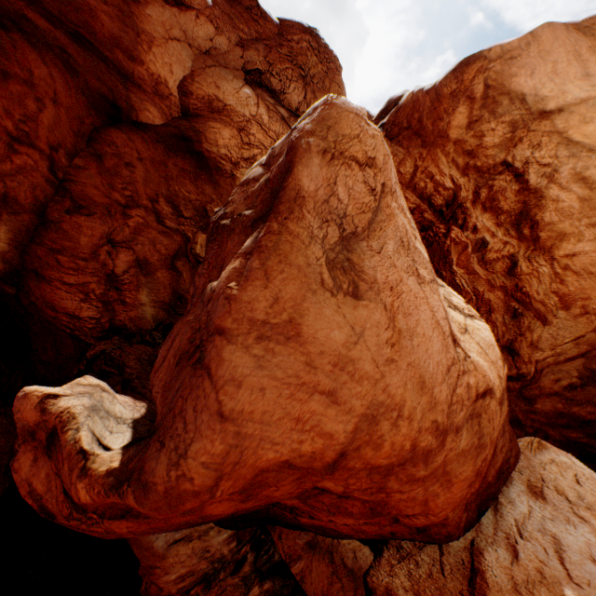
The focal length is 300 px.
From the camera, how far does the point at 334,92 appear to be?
890 inches

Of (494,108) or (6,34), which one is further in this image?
(494,108)

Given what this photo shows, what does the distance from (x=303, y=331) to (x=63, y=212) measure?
13.1 m

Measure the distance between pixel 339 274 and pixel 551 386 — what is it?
15146 millimetres

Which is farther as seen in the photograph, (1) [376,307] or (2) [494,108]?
(2) [494,108]

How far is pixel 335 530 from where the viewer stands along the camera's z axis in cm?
686

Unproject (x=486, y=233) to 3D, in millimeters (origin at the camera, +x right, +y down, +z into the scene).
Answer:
(9715, -3334, 15352)

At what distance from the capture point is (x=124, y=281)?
41.2ft

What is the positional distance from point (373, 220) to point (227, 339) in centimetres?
361

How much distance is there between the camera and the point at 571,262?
12.9 meters

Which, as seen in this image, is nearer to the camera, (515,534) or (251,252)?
(251,252)

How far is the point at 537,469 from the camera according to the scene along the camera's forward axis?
7.23m

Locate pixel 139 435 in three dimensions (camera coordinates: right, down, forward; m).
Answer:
(-3.02, 2.61, 5.66)

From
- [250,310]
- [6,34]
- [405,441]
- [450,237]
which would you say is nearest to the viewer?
[250,310]

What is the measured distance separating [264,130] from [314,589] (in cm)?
1857

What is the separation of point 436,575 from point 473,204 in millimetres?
15821

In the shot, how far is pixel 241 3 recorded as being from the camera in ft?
63.6

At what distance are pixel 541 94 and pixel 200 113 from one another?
15.5 meters

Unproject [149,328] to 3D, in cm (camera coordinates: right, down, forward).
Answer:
(-671, 137, 1345)

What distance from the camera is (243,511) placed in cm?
662

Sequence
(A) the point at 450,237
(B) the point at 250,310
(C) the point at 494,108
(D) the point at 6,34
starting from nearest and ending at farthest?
(B) the point at 250,310
(D) the point at 6,34
(C) the point at 494,108
(A) the point at 450,237

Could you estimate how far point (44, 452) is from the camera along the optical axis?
594 cm

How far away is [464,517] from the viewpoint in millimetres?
6926
